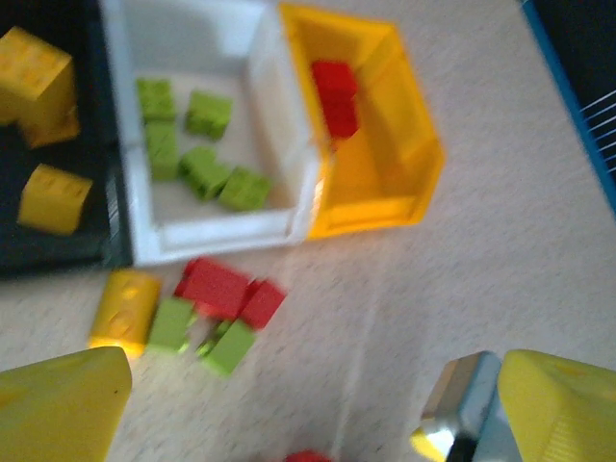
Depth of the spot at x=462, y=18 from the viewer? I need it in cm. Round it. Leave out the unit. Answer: 54
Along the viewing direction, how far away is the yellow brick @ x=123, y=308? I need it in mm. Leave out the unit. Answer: 224
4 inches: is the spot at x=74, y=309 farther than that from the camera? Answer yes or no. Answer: yes
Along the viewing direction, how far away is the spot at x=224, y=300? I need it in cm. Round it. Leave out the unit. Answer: 25
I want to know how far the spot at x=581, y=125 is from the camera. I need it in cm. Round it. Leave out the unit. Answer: 60
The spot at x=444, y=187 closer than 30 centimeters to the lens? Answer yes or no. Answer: no
